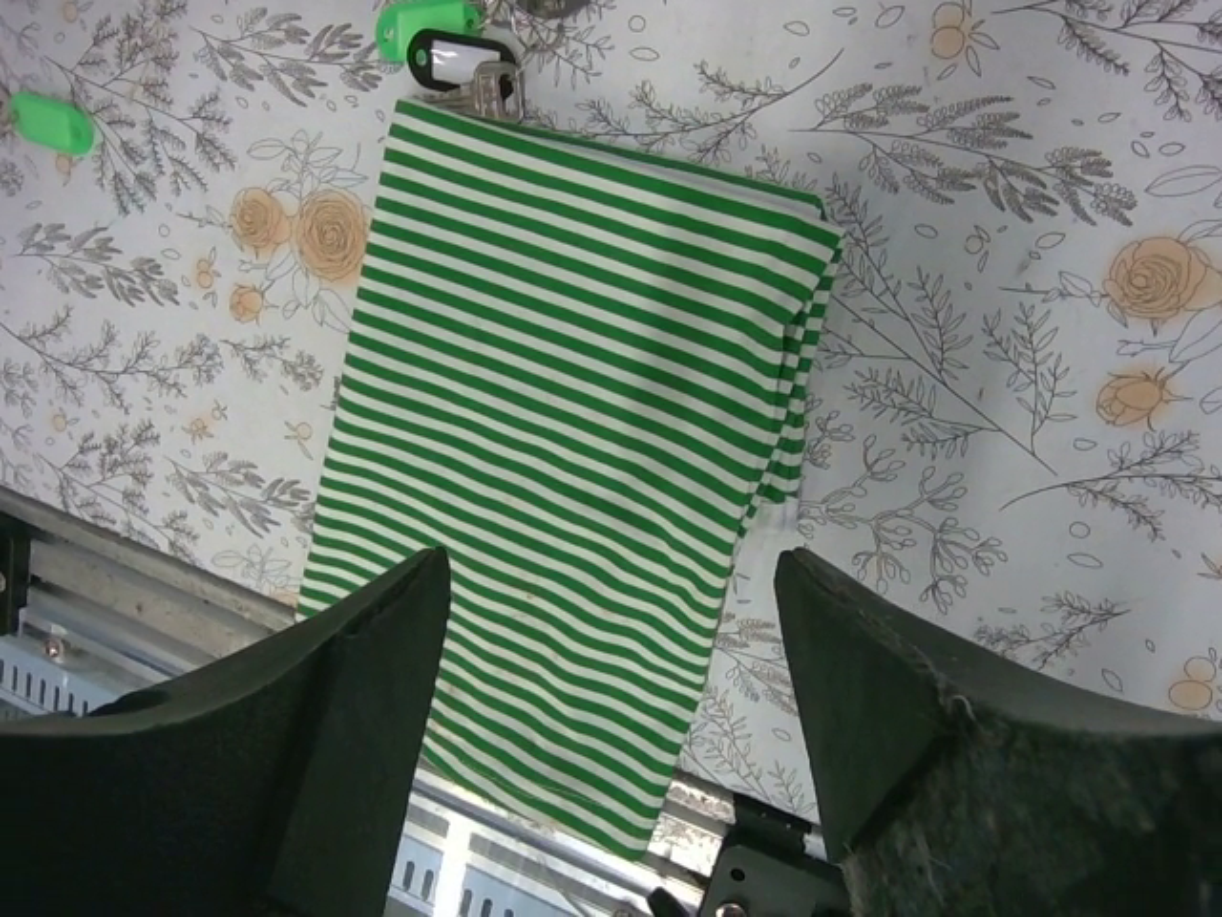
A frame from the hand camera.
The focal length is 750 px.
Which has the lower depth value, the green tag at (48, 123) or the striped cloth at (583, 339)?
The closer one is the striped cloth.
